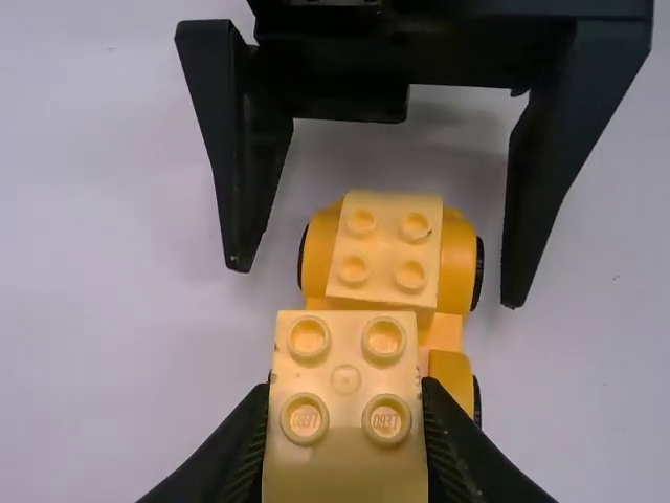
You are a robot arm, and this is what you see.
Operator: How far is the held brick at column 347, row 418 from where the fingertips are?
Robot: 11mm
